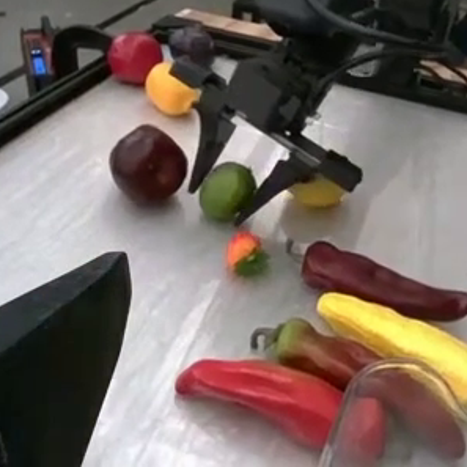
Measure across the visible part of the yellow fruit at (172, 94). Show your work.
True span ~ 6.6 cm
Edge pixels: (149, 71), (188, 110)
Span in the image = sqrt((188 - 149)**2 + (110 - 71)**2) = 55 px
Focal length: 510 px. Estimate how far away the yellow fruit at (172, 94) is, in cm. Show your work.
Distance = focal length * true span / span in the image = 510 * 6.6 / 55 = 61.2 cm
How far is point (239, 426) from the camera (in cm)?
30.4
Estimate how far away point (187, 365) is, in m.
0.333
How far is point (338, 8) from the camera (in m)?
0.341
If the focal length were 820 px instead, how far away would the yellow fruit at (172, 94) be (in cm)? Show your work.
Distance = focal length * true span / span in the image = 820 * 6.6 / 55 = 98.4 cm
